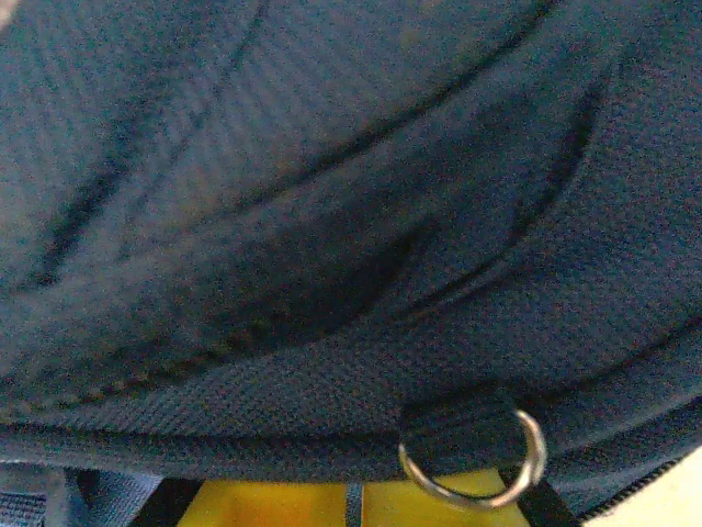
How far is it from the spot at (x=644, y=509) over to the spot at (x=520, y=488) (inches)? Roughly 5.4 inches.
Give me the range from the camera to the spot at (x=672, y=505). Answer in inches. Around 5.9 inches.
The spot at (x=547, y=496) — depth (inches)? About 2.2 inches.
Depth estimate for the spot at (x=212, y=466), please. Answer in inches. Looks like 2.5 inches.
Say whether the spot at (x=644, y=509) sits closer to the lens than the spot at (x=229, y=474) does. No.
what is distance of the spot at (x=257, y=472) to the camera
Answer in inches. Depth: 2.4 inches.
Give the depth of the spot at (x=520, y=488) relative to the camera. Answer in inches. Roughly 2.2 inches.
